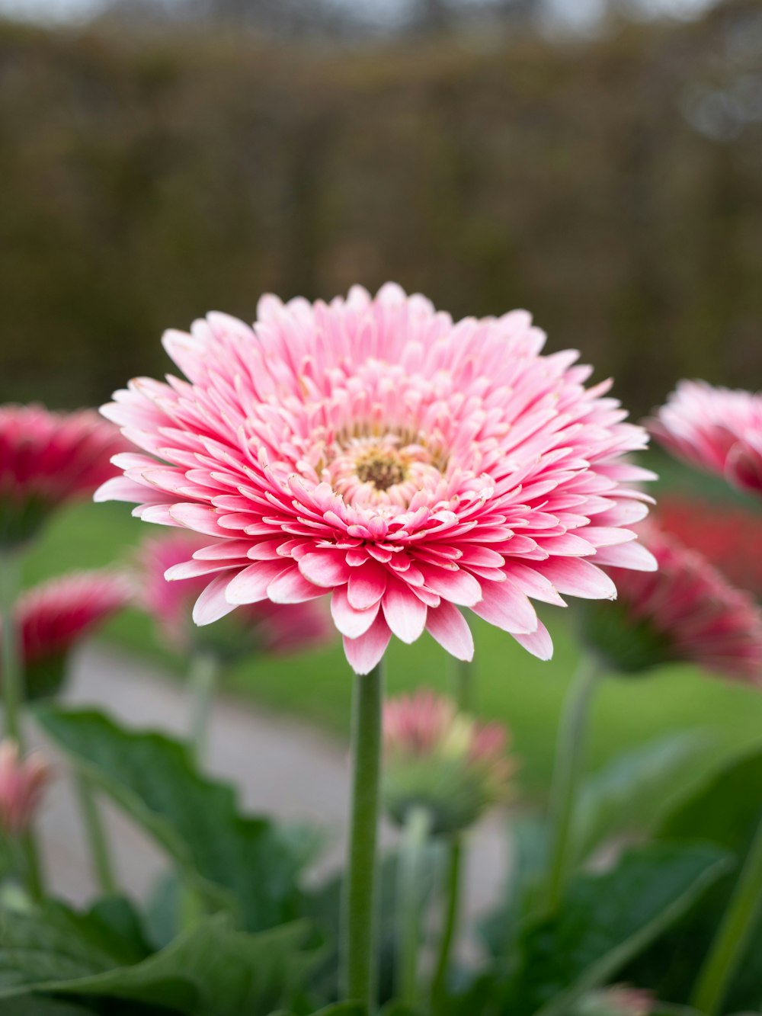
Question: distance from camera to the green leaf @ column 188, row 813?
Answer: 35.1 cm

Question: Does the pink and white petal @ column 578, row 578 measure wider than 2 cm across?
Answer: No

